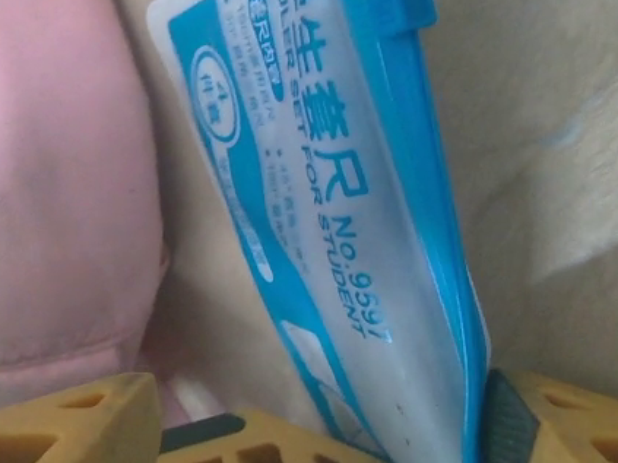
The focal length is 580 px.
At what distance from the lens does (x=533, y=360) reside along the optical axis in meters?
0.095

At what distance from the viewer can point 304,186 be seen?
9.8 centimetres

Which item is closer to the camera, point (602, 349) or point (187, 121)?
point (602, 349)

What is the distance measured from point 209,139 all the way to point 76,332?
0.226 ft

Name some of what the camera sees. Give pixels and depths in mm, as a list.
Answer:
- packet [323, 180]: 92 mm

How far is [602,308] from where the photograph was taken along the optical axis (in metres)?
0.081

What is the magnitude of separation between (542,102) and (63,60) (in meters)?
0.105

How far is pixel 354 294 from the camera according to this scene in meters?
0.102

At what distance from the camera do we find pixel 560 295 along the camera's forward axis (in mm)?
85

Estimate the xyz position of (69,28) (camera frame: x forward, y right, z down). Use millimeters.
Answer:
(128, -54, -46)

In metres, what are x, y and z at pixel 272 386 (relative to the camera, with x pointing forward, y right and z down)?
(0.167, -0.010, 0.044)

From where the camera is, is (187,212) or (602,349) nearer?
(602,349)

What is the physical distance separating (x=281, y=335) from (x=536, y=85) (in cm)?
8.6

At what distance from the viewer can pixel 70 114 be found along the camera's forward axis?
0.434 ft

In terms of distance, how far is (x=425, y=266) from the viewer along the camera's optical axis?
84mm

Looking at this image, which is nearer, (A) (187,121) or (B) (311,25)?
(B) (311,25)

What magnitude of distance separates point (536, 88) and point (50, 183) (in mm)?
109

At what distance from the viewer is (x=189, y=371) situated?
8.14 inches
